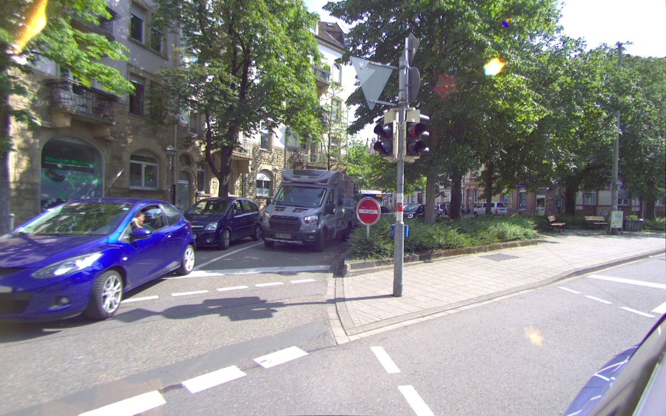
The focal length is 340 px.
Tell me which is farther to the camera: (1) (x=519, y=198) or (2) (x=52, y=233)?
(1) (x=519, y=198)

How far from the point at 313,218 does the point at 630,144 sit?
2178 centimetres

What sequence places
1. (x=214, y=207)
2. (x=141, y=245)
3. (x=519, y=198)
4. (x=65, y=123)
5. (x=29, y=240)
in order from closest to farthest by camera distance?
(x=29, y=240), (x=141, y=245), (x=214, y=207), (x=65, y=123), (x=519, y=198)

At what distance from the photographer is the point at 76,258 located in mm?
4021

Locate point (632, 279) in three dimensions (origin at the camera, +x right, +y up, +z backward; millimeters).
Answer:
(6497, -1563, -7367)

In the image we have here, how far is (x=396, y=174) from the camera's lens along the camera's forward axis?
13.6m

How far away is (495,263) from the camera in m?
8.55

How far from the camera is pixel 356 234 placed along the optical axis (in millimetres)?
8020

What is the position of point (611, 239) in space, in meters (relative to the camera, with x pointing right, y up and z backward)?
(12.49, -1.50, -15.20)

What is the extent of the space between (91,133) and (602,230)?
27246 mm

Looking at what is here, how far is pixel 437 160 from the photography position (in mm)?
11920

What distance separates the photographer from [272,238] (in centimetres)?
1028

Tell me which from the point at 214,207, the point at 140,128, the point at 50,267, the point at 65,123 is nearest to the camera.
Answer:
the point at 50,267

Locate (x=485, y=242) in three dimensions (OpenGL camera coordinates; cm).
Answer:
(491, -115, -1078)

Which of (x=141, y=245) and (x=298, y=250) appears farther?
(x=298, y=250)

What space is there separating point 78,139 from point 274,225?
1062 cm

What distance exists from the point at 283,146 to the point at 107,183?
1466cm

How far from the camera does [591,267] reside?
27.8 feet

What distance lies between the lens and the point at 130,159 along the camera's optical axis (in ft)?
67.5

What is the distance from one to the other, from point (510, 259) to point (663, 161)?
1911 cm

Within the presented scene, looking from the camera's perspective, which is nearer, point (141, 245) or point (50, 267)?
point (50, 267)

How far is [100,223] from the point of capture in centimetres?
572

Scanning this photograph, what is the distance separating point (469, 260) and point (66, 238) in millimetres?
8366
